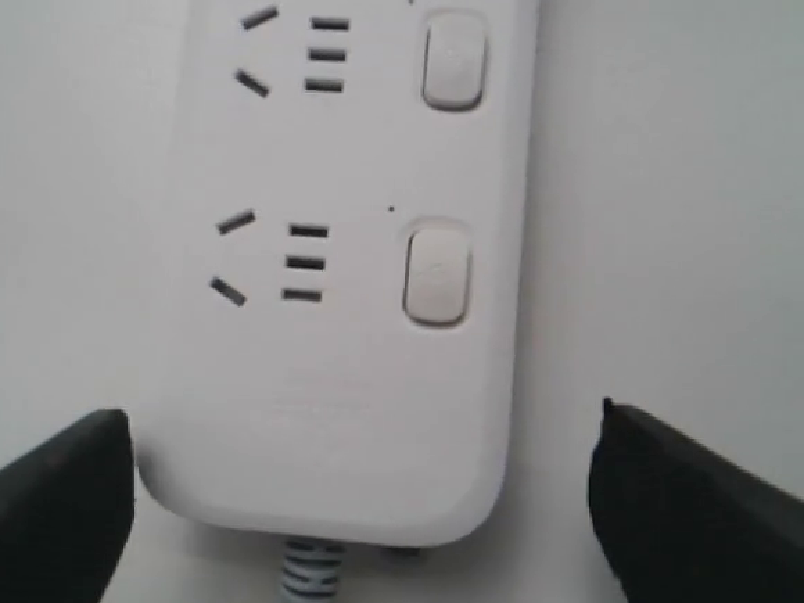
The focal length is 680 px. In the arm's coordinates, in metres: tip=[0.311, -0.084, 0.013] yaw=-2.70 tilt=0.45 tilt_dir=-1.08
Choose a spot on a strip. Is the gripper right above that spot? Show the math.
Strip: pixel (334, 361)
Where the gripper would land: (367, 481)
Offset right in the picture ≈ -0.006 m
Offset up in the picture ≈ 0.022 m
Picture right, in the arm's axes = (cos(yaw), sin(yaw)) = (cos(-2.70), sin(-2.70)) = (-0.904, -0.427)
Picture up, in the arm's axes = (-sin(yaw), cos(yaw)) = (0.427, -0.904)
Move = offset right · picture right + offset up · picture up = -0.006 · (-0.904, -0.427) + 0.022 · (0.427, -0.904) = (0.015, -0.017) m
Goal = tip + move = (0.311, -0.084) + (0.015, -0.017) = (0.326, -0.101) m
Distance to move = √(0.015² + (-0.017)²) = 0.023 m
Lined up (within 0.02 m)? 0.023 ≥ 0.02, so no
